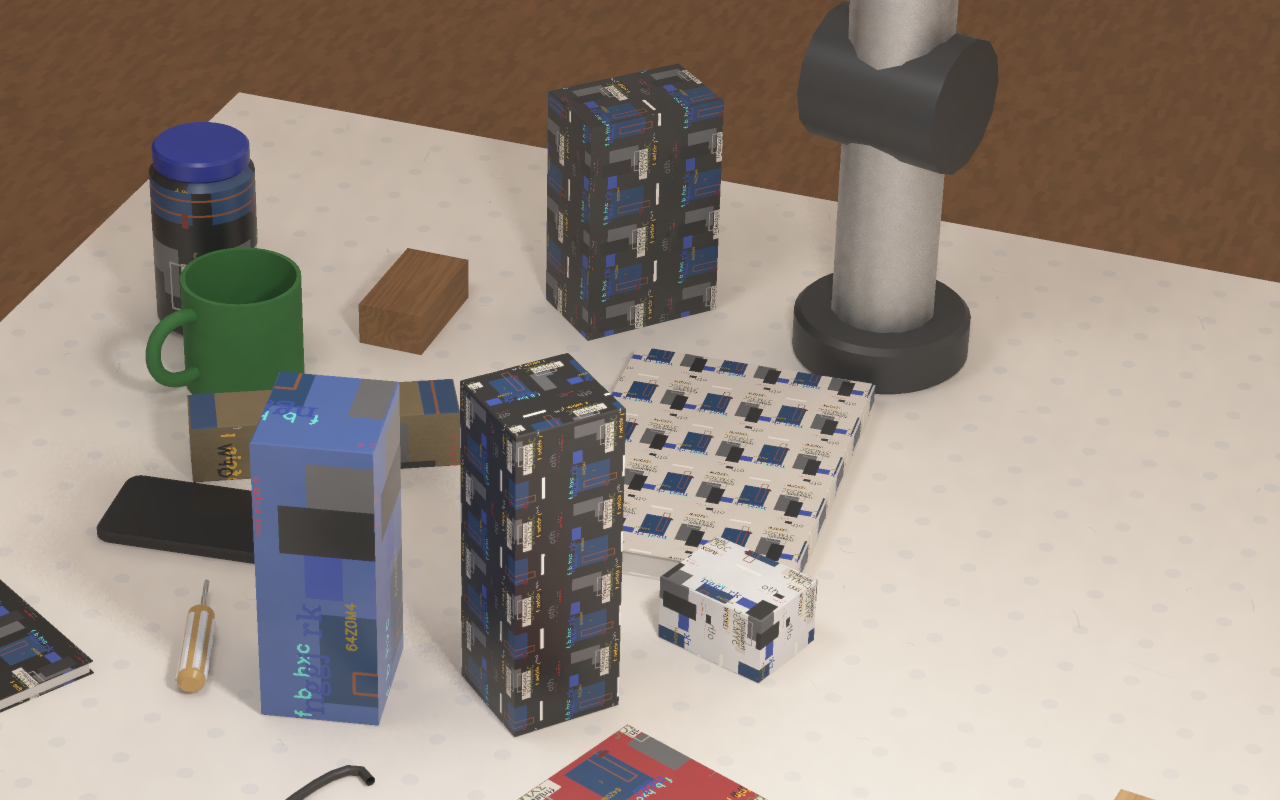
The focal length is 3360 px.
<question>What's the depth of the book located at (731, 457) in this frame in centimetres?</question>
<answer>approx. 213cm</answer>
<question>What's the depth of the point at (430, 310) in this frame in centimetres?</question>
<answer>approx. 226cm</answer>
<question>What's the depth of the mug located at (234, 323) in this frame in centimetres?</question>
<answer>approx. 216cm</answer>
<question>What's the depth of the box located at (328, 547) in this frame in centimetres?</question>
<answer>approx. 185cm</answer>
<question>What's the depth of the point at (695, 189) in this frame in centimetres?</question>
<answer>approx. 226cm</answer>
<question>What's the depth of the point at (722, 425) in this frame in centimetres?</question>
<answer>approx. 216cm</answer>
